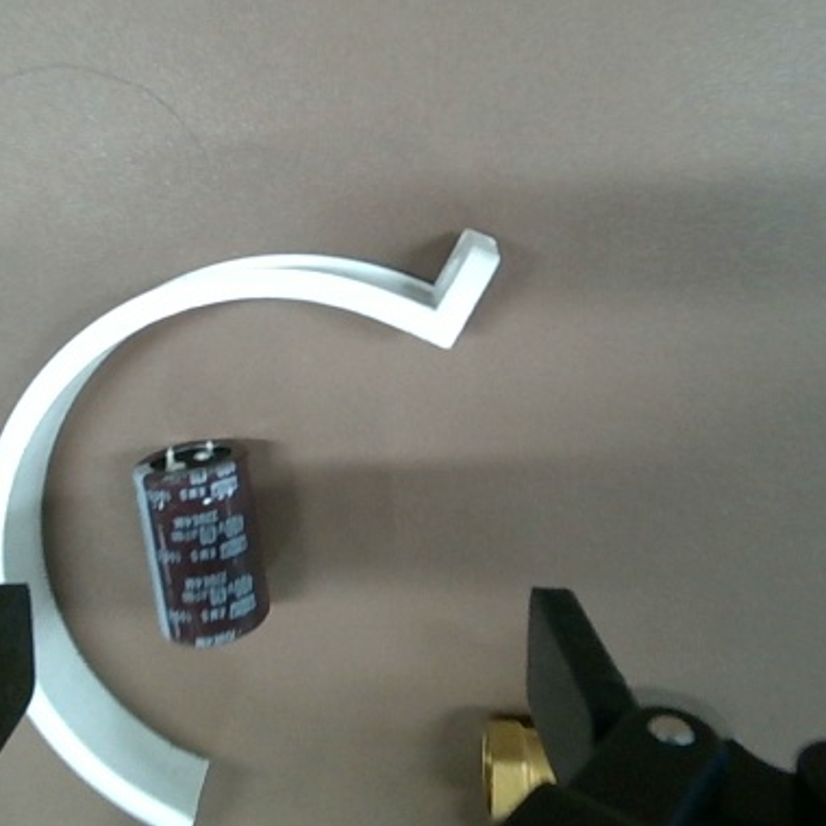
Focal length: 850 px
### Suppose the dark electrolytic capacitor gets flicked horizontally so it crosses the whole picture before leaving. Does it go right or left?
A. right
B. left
A.

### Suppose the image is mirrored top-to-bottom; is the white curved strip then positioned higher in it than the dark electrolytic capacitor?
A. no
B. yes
B.

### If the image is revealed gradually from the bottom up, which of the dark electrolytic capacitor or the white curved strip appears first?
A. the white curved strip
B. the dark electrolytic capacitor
A.

